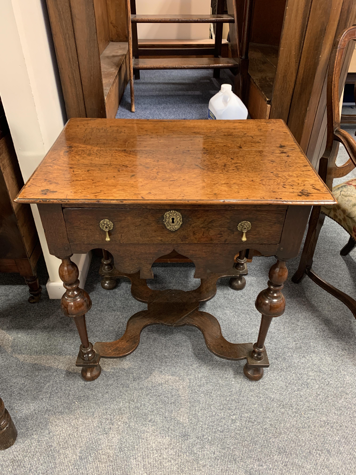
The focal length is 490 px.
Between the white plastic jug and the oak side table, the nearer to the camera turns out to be the oak side table.
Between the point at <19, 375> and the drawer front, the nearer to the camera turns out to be the drawer front.
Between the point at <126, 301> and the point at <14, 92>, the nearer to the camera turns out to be the point at <14, 92>.
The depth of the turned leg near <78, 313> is 4.9 ft.
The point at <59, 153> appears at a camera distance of 4.7 ft.
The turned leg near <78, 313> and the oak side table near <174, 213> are 1.5 ft apart.
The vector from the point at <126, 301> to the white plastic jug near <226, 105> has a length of 2.8 ft.
